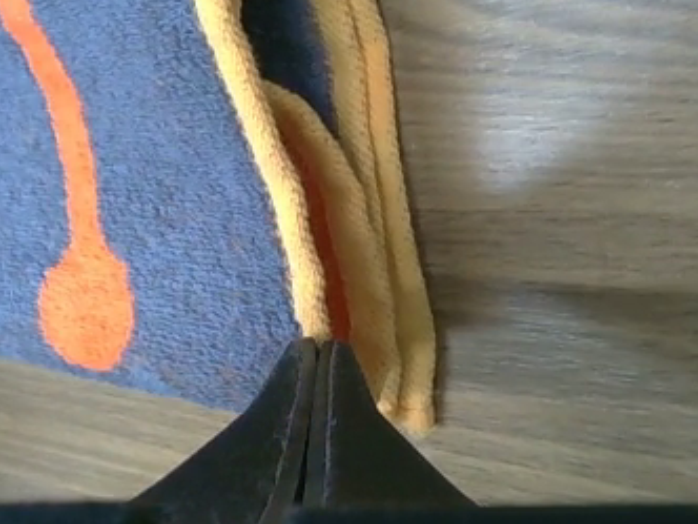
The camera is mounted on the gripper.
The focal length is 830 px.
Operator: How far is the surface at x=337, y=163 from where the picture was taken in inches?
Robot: 6.2 inches
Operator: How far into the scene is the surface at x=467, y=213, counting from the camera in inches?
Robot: 6.4 inches
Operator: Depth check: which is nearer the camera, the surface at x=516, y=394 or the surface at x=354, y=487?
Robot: The surface at x=354, y=487
